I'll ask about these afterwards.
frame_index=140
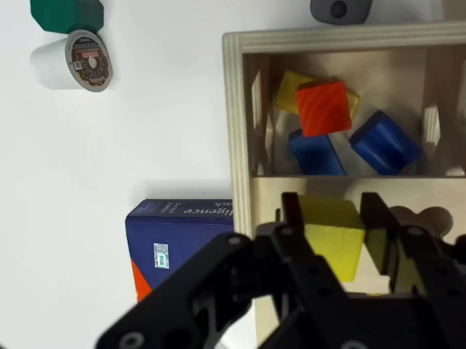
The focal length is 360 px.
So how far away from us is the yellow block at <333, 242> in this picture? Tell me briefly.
Depth: 14.9 centimetres.

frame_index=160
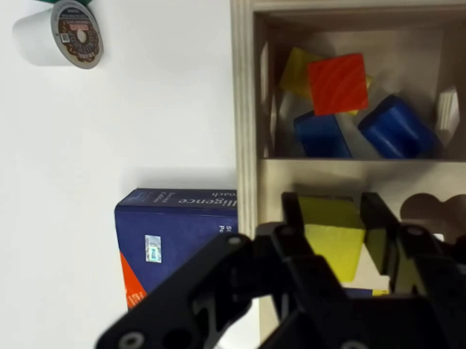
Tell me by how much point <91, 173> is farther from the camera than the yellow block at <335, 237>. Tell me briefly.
Approximately 20.3 centimetres.

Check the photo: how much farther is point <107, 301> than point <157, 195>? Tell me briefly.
Point <107, 301> is 7.4 centimetres farther back.

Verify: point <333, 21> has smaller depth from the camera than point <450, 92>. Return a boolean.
true

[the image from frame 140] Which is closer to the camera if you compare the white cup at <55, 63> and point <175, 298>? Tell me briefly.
That would be point <175, 298>.

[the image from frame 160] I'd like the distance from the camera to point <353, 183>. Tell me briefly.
It's about 17.9 centimetres away.

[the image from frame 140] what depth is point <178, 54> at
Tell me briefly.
Point <178, 54> sits about 31.8 centimetres away.

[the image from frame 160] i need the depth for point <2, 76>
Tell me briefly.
Around 33.7 centimetres.

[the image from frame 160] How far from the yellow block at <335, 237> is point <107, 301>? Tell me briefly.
I'd say 32.7 centimetres.

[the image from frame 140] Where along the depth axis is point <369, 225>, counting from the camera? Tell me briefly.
About 14.8 centimetres from the camera.

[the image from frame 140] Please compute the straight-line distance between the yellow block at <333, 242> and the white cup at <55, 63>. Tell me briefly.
Roughly 26.3 centimetres in a straight line.

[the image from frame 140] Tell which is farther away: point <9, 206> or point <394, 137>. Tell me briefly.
Point <9, 206>, by depth.

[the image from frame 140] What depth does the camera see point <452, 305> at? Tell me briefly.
The depth is 7.9 centimetres.

